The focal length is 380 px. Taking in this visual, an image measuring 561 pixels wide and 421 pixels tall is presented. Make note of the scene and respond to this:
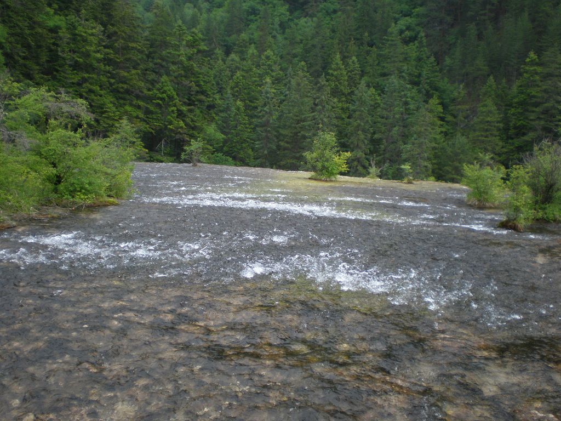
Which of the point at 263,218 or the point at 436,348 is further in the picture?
the point at 263,218

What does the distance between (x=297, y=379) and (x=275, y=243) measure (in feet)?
18.2

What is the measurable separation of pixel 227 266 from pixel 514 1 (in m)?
90.6

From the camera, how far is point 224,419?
141 inches

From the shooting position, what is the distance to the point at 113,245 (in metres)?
8.60

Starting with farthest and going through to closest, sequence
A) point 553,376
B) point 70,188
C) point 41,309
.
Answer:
point 70,188
point 41,309
point 553,376

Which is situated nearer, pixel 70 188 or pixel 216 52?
pixel 70 188

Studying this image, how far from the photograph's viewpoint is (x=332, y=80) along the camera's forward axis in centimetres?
6241

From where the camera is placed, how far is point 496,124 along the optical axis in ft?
160

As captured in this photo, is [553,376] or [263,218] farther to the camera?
[263,218]

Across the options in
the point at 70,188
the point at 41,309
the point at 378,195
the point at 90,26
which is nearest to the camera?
the point at 41,309

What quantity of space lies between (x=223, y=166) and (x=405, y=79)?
44690 millimetres

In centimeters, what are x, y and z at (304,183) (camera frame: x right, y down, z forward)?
(142, -158, 2259)

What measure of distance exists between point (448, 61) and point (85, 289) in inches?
3209

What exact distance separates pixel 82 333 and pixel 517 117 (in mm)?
59375

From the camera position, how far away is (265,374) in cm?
435

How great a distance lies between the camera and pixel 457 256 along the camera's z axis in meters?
9.38

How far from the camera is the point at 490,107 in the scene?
49.1 meters

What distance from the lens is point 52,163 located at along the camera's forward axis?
11492mm

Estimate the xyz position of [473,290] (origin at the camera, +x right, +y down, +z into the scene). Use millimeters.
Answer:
(3724, 1548, 7336)

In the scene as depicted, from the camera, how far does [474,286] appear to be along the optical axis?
24.7 ft

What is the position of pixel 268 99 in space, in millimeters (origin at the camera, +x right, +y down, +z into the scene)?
(-1748, -16460, 56438)

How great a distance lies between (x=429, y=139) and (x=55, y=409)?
50.4 m
